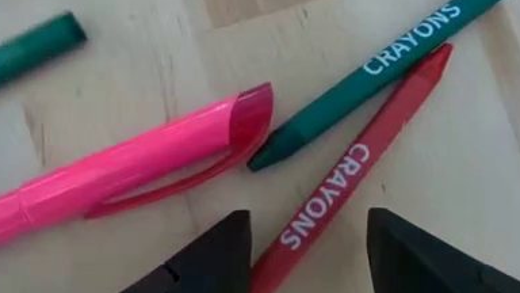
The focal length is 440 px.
Hauling the green crayon @ <386, 64> over to the pink pen @ <53, 212>, which side of the green crayon @ <386, 64> is the leading side, right or left?
Answer: left
Starting above the green crayon @ <386, 64>, does the gripper need to move left in the image to reach the pink pen @ <53, 212>?
Answer: yes
